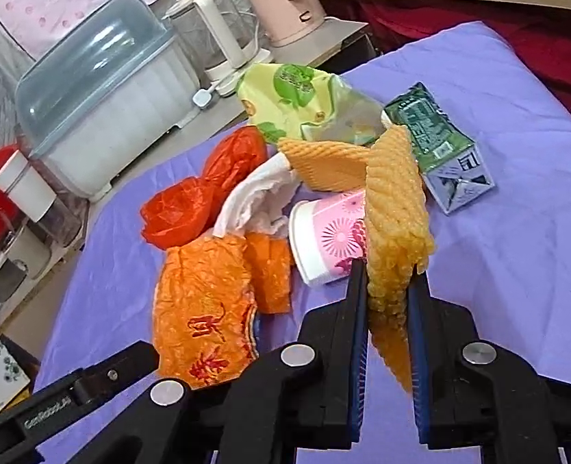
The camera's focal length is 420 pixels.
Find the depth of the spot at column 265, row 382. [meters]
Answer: 0.077 metres.
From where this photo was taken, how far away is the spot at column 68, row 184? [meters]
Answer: 0.826 metres.
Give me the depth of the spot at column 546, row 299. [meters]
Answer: 0.219 metres.
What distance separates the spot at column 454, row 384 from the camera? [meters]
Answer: 0.069 metres.
